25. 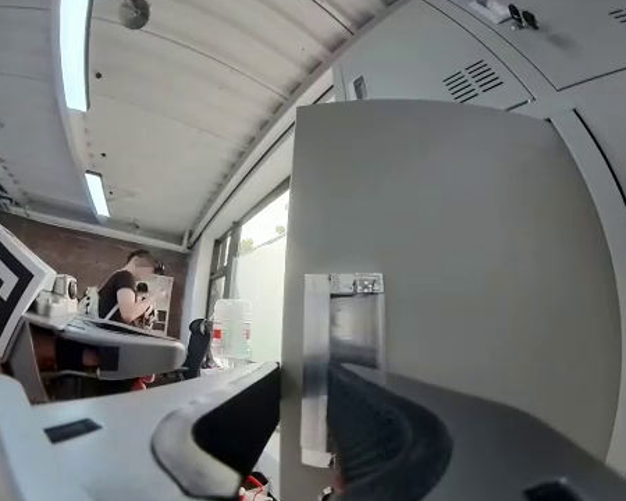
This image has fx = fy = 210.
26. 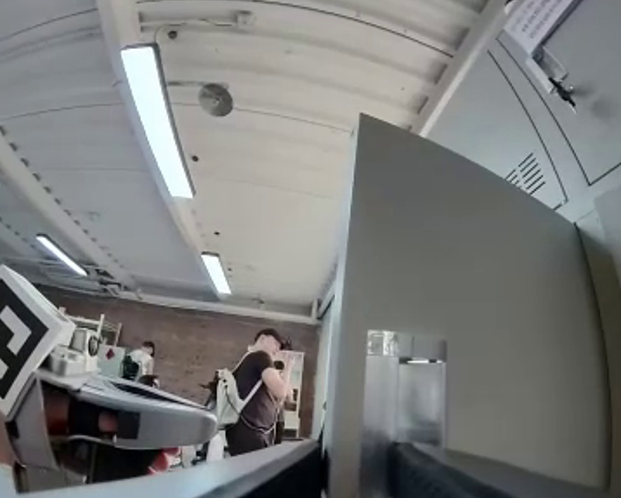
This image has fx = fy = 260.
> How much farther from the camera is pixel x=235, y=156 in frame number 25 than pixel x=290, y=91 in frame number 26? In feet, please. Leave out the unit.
1.5
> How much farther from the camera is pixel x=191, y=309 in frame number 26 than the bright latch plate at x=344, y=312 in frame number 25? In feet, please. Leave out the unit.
14.9
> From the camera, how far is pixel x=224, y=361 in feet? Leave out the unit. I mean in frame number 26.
14.0
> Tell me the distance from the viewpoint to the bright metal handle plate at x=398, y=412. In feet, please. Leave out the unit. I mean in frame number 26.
0.3
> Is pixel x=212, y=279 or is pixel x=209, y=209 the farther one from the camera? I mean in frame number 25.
pixel x=212, y=279
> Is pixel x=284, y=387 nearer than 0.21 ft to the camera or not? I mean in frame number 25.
No.
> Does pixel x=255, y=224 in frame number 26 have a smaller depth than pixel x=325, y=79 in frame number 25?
No.
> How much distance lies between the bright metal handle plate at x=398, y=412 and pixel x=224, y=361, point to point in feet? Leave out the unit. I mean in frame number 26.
15.9
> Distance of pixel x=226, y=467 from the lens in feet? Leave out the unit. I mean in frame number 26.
0.2
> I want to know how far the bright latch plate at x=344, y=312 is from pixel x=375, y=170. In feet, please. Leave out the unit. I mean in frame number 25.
0.3
